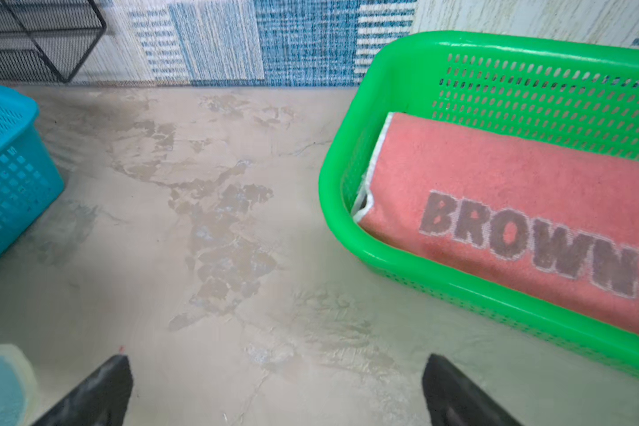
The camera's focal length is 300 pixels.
- If the hand keeps moving straight where it points, how far until the fingertips are level with the green basket @ x=622, y=102?
- 22.5 cm
- After a 20 cm push forward along its pointing axis, is the end effector still shy of the towel @ x=584, y=228? Yes or no?
- No
- camera image wise should i go up or down to be aiming at the green basket @ x=622, y=102
- Up
- My fingers vs the towel @ x=584, y=228: how far apart, left to right?
- Right by 23.4 cm
